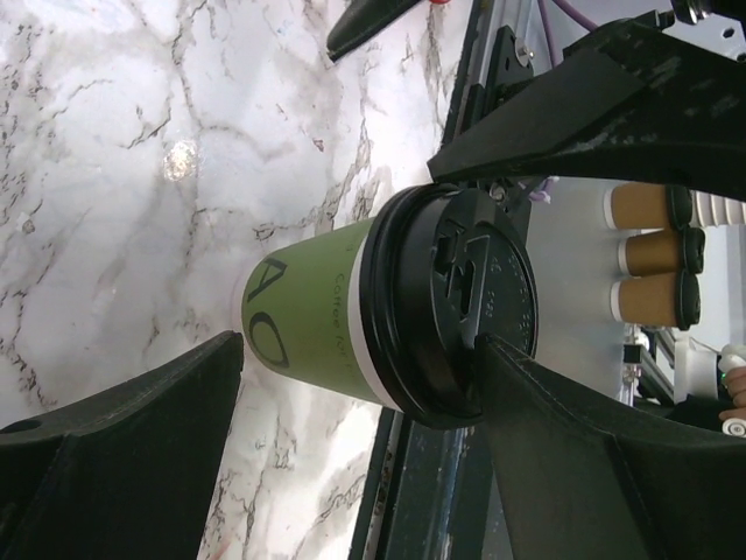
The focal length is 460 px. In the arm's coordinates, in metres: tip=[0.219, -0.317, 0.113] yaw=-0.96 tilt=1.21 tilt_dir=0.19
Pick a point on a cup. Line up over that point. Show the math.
Cup: at (371, 309)
Going straight down, the gripper lands at: (356, 343)
Error right in the picture ≈ -0.007 m (measured in the arm's xy plane; from this camera angle, the point appears right of the landing spot)
Error up in the picture ≈ 0.010 m
Picture right, in the arm's axes = (cos(yaw), sin(yaw)) = (cos(-0.96), sin(-0.96)) = (0.574, -0.819)
Picture up, in the arm's axes = (-sin(yaw), cos(yaw)) = (0.819, 0.574)
Move = error right · picture right + error up · picture up = -0.007 · (0.574, -0.819) + 0.010 · (0.819, 0.574) = (0.004, 0.011) m
Goal = tip + move = (0.219, -0.317) + (0.004, 0.011) = (0.223, -0.306) m
Length of the move = √(0.004² + 0.011²) = 0.012 m
Already lined up (within 0.02 m)? 0.012 < 0.02, so yes
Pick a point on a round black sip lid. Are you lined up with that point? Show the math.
Round black sip lid: at (447, 277)
Going straight down, the gripper lands at: (356, 343)
Error right in the picture ≈ 0.015 m
Error up in the picture ≈ 0.021 m
Picture right, in the arm's axes = (cos(yaw), sin(yaw)) = (cos(-0.96), sin(-0.96)) = (0.574, -0.819)
Picture up, in the arm's axes = (-sin(yaw), cos(yaw)) = (0.819, 0.574)
Move = error right · picture right + error up · picture up = 0.015 · (0.574, -0.819) + 0.021 · (0.819, 0.574) = (0.026, 0.000) m
Goal = tip + move = (0.219, -0.317) + (0.026, 0.000) = (0.245, -0.317) m
Length of the move = √(0.026² + 0.000²) = 0.026 m
Lined up (within 0.02 m)? 0.026 ≥ 0.02, so no
